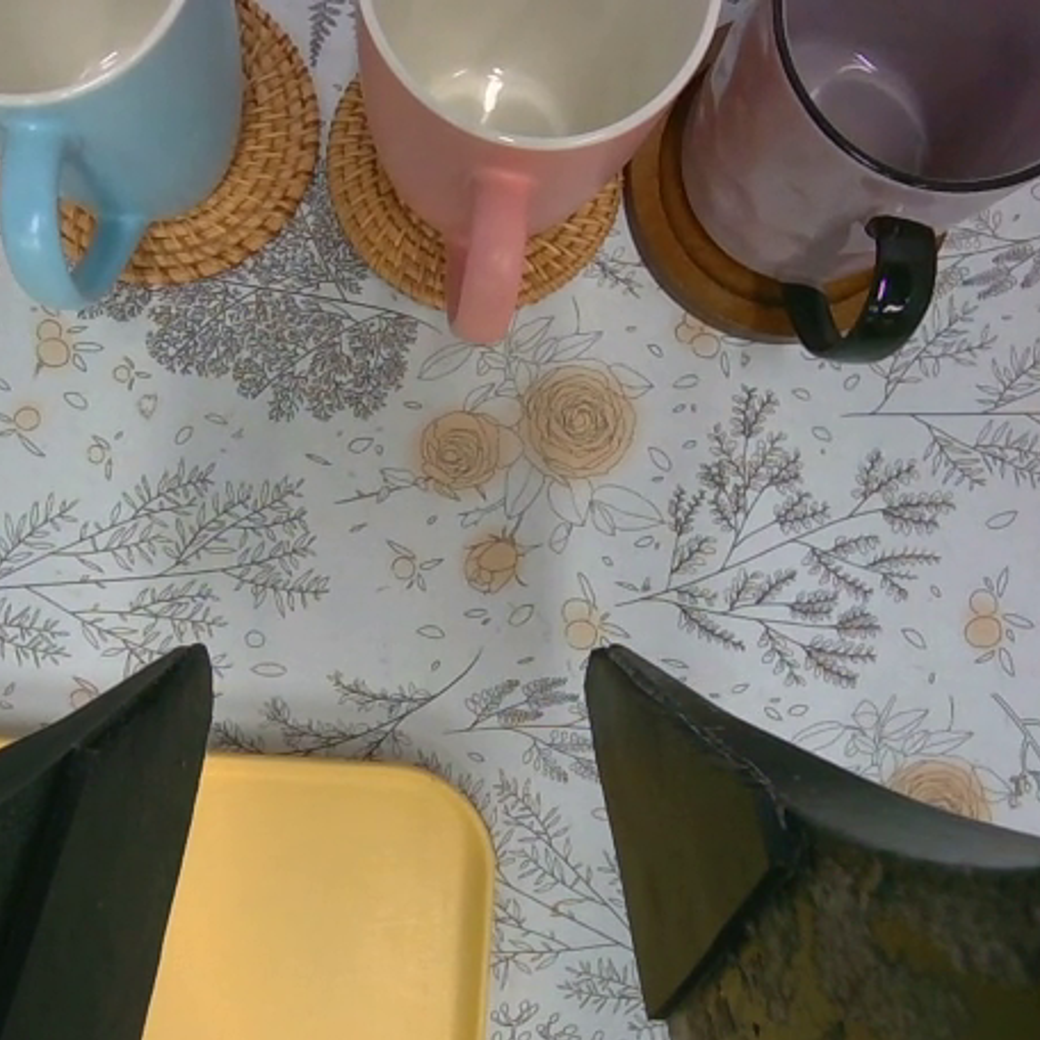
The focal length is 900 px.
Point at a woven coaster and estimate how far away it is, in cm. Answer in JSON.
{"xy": [215, 238], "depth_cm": 29.5}
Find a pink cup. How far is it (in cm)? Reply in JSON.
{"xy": [509, 108], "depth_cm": 29.1}
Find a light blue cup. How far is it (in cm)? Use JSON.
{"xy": [103, 101], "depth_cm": 19.8}
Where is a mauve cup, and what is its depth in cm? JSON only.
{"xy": [817, 147], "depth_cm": 21.4}
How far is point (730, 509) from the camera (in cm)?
30.3
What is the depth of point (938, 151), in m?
0.278
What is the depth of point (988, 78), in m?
0.254
